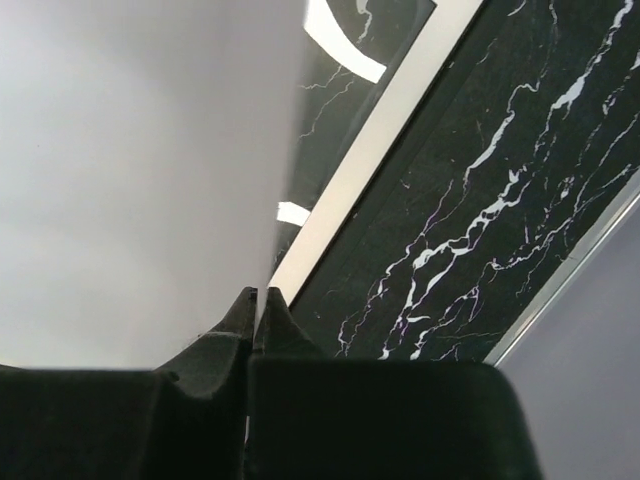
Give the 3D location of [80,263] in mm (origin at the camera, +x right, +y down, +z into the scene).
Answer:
(-167, 16, 287)

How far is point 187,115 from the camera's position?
263 mm

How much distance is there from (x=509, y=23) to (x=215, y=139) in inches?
8.19

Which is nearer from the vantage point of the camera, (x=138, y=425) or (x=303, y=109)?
(x=138, y=425)

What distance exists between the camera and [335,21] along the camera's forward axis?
26.3cm

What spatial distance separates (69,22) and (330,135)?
0.17m

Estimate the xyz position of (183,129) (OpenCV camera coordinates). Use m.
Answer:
(-0.086, -0.069, 0.266)

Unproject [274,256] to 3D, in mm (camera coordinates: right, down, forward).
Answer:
(-35, 13, 328)

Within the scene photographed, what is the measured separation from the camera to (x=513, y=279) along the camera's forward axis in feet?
1.36

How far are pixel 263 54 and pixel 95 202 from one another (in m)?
0.14

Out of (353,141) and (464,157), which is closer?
(353,141)

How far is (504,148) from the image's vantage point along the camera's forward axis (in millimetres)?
343

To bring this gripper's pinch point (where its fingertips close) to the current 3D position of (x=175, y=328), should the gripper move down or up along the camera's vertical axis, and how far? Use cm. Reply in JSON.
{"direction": "down", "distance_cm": 5.1}

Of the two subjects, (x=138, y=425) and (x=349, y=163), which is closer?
(x=138, y=425)

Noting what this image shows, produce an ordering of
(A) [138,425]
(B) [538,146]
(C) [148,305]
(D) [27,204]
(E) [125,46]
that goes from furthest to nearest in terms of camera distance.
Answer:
(B) [538,146], (C) [148,305], (D) [27,204], (E) [125,46], (A) [138,425]

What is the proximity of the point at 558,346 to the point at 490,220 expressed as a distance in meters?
0.20

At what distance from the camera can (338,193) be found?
1.037 feet

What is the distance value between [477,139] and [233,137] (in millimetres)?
181

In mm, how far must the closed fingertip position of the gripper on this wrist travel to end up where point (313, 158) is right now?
171

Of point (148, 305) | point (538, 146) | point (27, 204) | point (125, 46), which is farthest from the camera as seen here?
point (538, 146)

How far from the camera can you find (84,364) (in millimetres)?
323

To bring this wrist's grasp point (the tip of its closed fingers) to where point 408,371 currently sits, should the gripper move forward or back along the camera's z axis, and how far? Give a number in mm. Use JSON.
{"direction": "back", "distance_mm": 113}

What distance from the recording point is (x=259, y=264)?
1.079 ft

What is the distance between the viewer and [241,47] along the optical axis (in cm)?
25.5

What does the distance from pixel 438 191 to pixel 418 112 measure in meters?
0.07

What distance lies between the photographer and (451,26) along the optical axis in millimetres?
283

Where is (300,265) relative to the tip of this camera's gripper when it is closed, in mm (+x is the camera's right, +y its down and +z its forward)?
(5, 1, 189)
